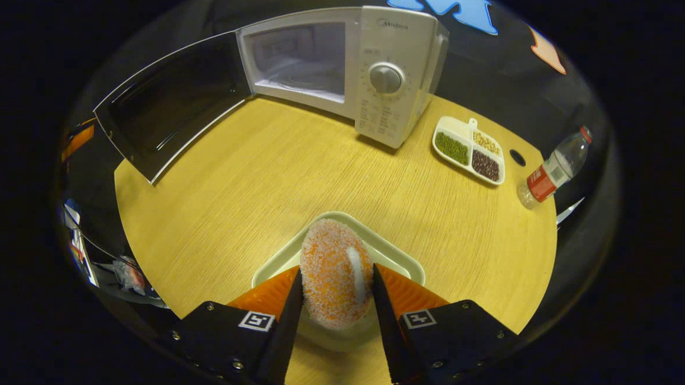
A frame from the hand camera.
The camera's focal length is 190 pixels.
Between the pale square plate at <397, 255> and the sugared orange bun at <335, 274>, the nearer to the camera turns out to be the sugared orange bun.
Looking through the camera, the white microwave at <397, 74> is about 15.3 cm away.
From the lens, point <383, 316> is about 8.5 cm away.
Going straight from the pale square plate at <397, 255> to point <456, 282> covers 8.9 cm.
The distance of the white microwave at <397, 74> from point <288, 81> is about 27.3 cm.
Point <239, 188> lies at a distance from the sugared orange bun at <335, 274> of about 19.7 cm.
